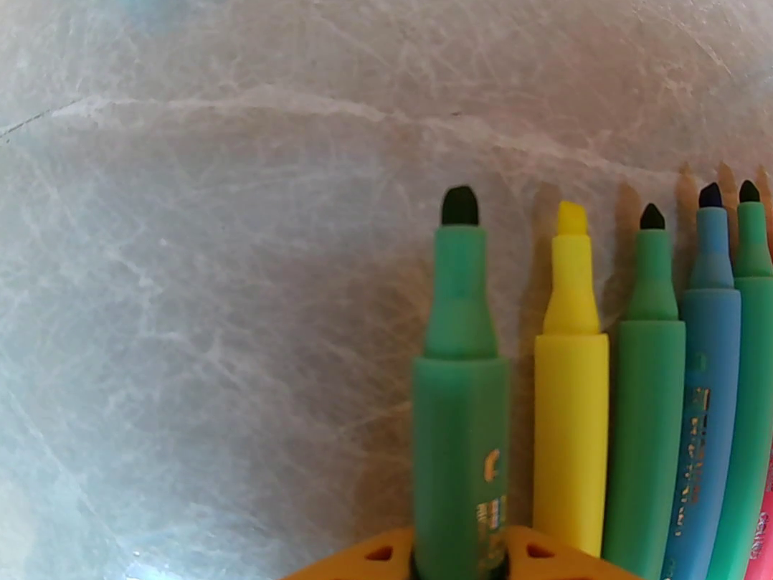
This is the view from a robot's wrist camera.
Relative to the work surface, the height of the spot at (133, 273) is zero millimetres.
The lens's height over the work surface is ninety-five millimetres.
